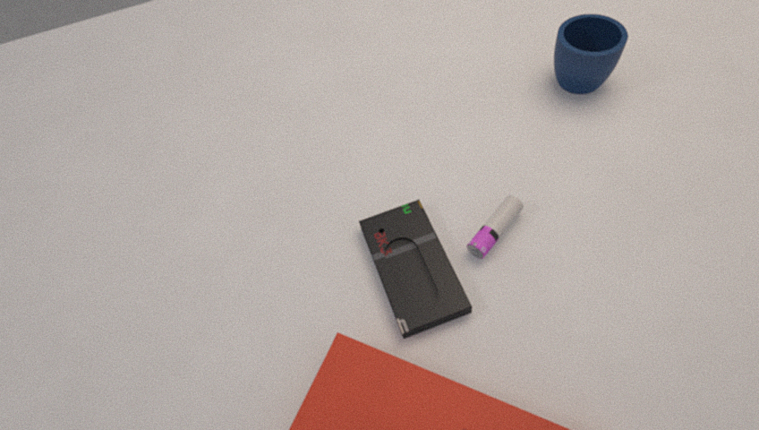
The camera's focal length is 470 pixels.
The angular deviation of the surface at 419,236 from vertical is 90°.
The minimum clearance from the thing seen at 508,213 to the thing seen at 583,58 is 121 mm.
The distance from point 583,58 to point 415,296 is 222 mm.
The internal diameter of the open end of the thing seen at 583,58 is 43 mm.
